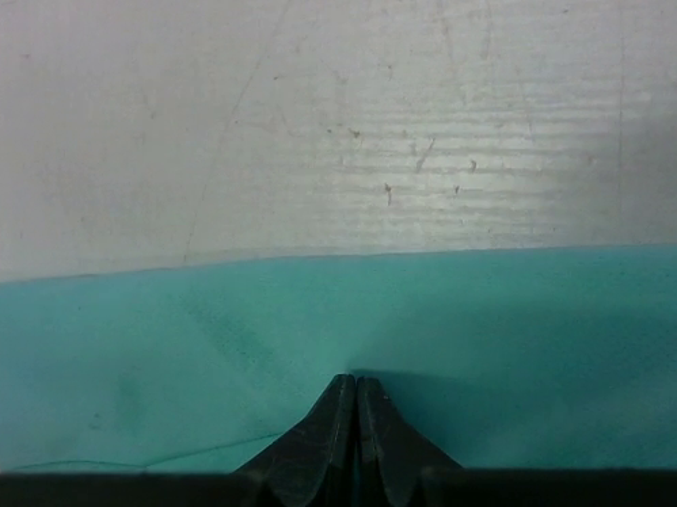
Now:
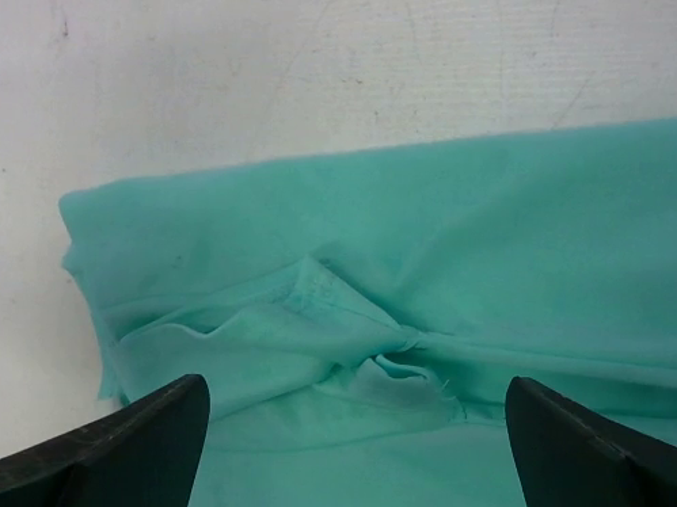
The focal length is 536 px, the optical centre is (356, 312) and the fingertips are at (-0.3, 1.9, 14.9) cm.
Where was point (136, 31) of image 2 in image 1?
[4, 45]
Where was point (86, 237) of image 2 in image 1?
out of view
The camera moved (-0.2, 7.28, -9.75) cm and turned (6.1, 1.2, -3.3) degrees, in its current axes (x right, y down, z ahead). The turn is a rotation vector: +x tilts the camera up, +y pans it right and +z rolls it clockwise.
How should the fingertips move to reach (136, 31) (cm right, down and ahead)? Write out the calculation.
Match in image 1: (4, 45)
Lens distortion: small
Corrected for the turn = (4, 45) rotated by (-6.1, -1.2, 3.3) degrees = (19, 91)
Shift in x = 19 - 136 = -117 px
Pixels from centre = 19 - 356 = -337 px
Depth = (focal length * move right - pixels from centre * move ahead) / shift = (536 * (-0.2) - (-337) * (-9.75)) / (-117) = (-107.2 - 3285.75) / (-117) = -3392.95 / (-117) = 29.0 cm
Right of the camera ≈ -12.1 cm
Down from the camera ≈ -15.4 cm
From the fingertips = (right, down, depth) - fingertips = (-12.1, -15.4, 29.0) - (-0.3, 1.9, 14.9) = (-11.8, -17.3, 14.1) cm
Between the fingers? no
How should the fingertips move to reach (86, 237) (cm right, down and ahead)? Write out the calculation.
Match in image 1: out of view, so can't triangulate
Estimated depth ≈ 28.1 cm
Right of the camera ≈ -14.3 cm
Down from the camera ≈ -4.0 cm
From the fingertips = (right, down, depth) - fingertips = (-14.3, -4.0, 28.1) - (-0.3, 1.9, 14.9) = (-14.0, -5.9, 13.2) cm
Between the fingers? no
